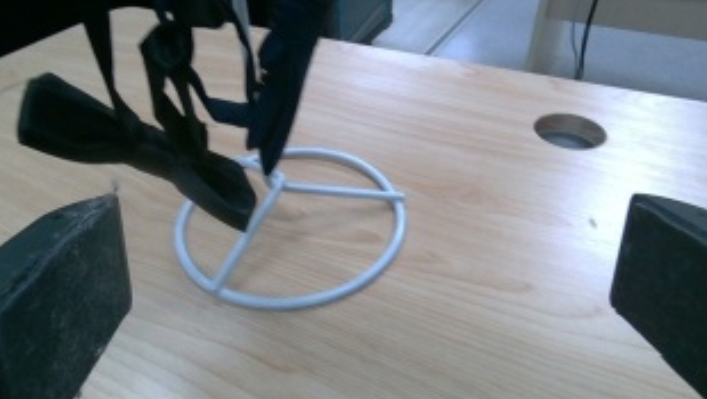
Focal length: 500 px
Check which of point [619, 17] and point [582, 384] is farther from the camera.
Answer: As for point [619, 17] and point [582, 384], the farther away is point [619, 17].
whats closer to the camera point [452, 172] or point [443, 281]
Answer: Checking point [452, 172] against point [443, 281], the one with less depth is point [443, 281].
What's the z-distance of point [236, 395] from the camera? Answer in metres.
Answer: Along the camera's viewing axis, point [236, 395] is 0.215 m out.
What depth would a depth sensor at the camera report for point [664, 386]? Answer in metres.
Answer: The distance from the camera to point [664, 386] comes out to 0.218 m.
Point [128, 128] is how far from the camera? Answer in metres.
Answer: From the viewpoint of this photo, point [128, 128] is 0.180 m away.
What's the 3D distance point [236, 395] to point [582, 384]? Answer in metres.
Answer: Straight-line distance, point [236, 395] to point [582, 384]: 0.149 m.
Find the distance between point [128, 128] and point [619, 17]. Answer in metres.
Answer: From point [128, 128] to point [619, 17] it is 1.443 m.
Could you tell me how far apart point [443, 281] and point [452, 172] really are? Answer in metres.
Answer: distance from point [443, 281] to point [452, 172] is roughly 0.096 m
